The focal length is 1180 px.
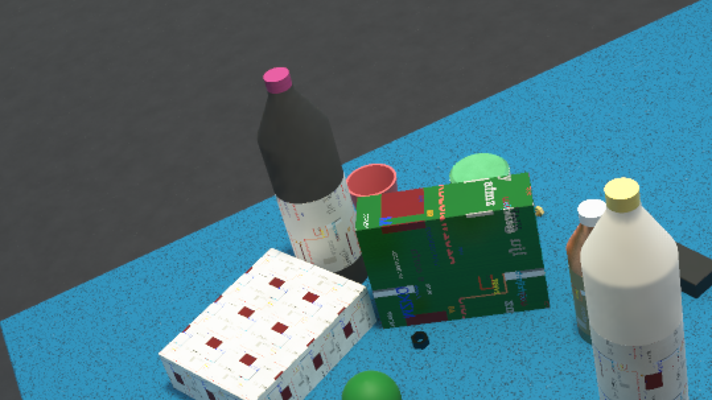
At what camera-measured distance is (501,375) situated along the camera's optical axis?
52.34 inches

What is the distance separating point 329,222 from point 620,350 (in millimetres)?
420

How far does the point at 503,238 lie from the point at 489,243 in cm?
1.8

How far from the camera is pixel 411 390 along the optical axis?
1.341 metres

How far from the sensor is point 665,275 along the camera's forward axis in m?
1.071

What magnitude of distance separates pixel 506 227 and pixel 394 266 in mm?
138

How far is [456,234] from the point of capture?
1326 millimetres

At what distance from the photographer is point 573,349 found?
1.337 m

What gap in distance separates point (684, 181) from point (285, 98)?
53.9cm

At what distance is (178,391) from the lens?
141.8 cm

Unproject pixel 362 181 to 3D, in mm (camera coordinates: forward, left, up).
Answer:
(1548, -9, 24)

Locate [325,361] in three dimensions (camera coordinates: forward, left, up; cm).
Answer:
(137.7, 3.6, -18.8)

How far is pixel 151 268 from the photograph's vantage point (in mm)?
1611

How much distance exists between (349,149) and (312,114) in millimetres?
1428

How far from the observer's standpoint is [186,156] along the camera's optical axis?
9.542ft

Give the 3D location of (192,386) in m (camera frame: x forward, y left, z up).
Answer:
(1.380, 0.192, -0.218)

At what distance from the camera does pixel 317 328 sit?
4.472 ft
